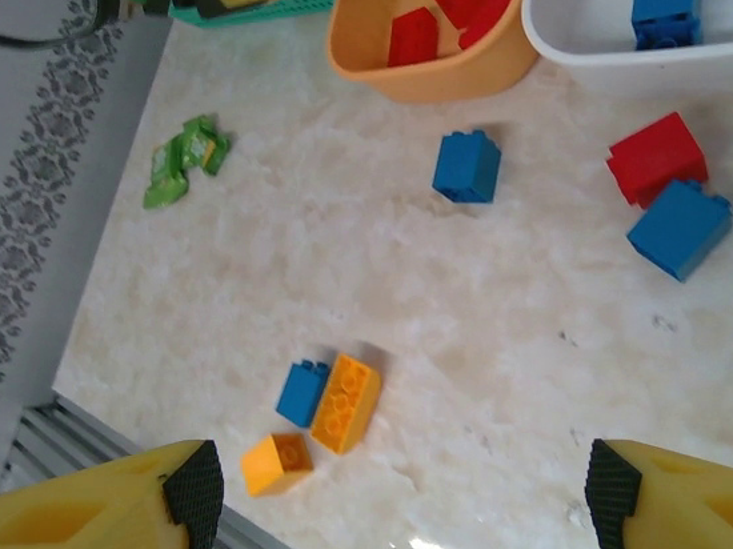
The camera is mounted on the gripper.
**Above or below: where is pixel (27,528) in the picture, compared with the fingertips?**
below

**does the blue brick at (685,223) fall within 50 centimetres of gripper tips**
yes

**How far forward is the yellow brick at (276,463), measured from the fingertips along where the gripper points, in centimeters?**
20.8 centimetres

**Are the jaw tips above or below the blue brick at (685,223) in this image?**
below

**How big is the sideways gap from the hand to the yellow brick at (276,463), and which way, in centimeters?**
left: 9.0 centimetres

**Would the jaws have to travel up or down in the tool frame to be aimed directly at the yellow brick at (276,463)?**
down

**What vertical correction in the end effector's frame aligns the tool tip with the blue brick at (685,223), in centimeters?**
down: 2.1 centimetres

